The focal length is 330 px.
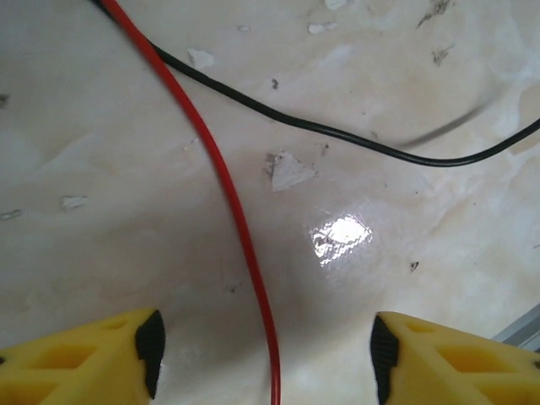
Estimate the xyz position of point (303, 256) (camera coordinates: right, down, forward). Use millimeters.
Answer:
(13, 17, 111)

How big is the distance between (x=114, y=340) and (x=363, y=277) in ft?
0.270

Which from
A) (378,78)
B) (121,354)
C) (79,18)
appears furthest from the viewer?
(378,78)

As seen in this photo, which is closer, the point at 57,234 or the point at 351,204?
the point at 57,234

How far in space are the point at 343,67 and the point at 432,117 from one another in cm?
3.8

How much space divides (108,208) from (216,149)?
0.035 m

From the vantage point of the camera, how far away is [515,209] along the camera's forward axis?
5.22 inches

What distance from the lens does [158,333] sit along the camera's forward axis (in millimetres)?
86

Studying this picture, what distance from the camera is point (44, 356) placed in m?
0.067

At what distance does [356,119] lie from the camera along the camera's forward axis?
111 millimetres

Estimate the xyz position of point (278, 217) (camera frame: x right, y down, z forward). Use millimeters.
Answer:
(4, 4, 108)

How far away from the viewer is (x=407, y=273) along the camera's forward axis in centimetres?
12.3

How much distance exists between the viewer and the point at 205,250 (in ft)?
0.338

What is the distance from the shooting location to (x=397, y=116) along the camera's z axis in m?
0.115

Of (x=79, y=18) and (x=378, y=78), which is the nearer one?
(x=79, y=18)

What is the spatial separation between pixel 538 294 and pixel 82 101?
18.7 cm

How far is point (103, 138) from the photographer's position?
93mm
